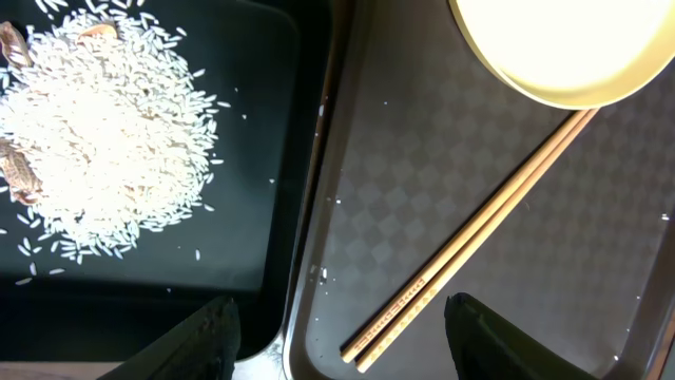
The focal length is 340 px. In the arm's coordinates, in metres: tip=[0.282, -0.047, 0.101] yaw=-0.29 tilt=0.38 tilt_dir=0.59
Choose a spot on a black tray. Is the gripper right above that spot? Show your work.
Black tray: pixel (88, 315)
Spot straight below the gripper: (296, 229)
Gap right in the image ~ -0.105 m
Gap up in the image ~ -0.043 m
Image right, in the arm's axes = (cos(yaw), sin(yaw)) = (cos(-0.29), sin(-0.29)) = (0.958, -0.286)
Image up, in the arm's axes = (-sin(yaw), cos(yaw)) = (0.286, 0.958)
Move = gap right * image right + gap up * image up = -0.105 * (0.958, -0.286) + (-0.043) * (0.286, 0.958) = (-0.113, -0.011) m
New position = tip + move = (0.282, -0.047) + (-0.113, -0.011) = (0.169, -0.058) m
Length of the move = sqrt((-0.113)**2 + (-0.011)**2) = 0.114 m
Lined up (within 0.02 m)? 0.114 >= 0.02, so no
